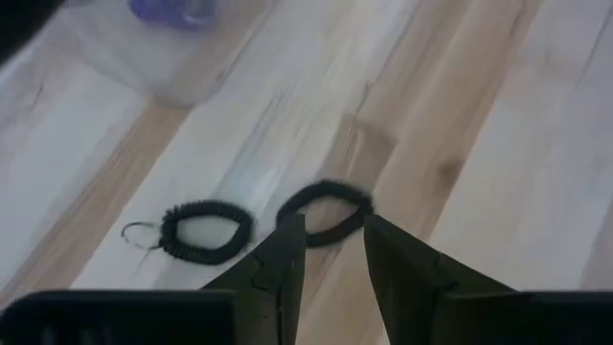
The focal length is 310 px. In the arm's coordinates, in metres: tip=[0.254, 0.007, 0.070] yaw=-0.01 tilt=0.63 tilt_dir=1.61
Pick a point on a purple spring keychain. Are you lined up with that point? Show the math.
Purple spring keychain: at (188, 14)
Going straight down, the gripper lands at: (330, 245)
Offset right in the picture ≈ -0.102 m
Offset up in the picture ≈ 0.164 m
Picture right, in the arm's axes = (cos(yaw), sin(yaw)) = (cos(-0.01), sin(-0.01)) = (1.000, -0.010)
Picture up, in the arm's axes = (-sin(yaw), cos(yaw)) = (0.010, 1.000)
Move = offset right · picture right + offset up · picture up = -0.102 · (1.000, -0.010) + 0.164 · (0.010, 1.000) = (-0.100, 0.165) m
Goal = tip + move = (0.254, 0.007) + (-0.100, 0.165) = (0.154, 0.172) m
Length of the move = √((-0.100)² + 0.165²) = 0.193 m
Lined up (within 0.02 m)? 0.193 ≥ 0.02, so no
